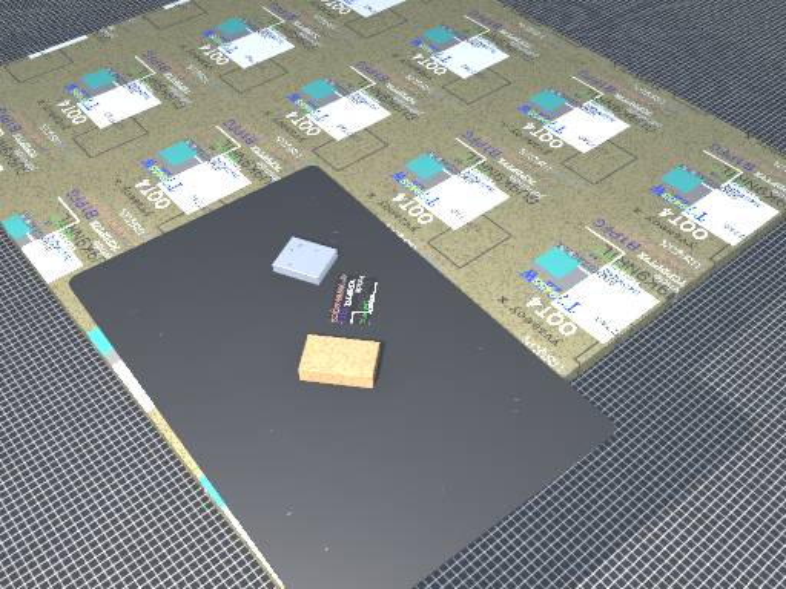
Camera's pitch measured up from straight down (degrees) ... 43
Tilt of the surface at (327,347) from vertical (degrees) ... 90
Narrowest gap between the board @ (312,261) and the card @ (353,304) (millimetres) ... 17
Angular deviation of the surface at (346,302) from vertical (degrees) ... 90
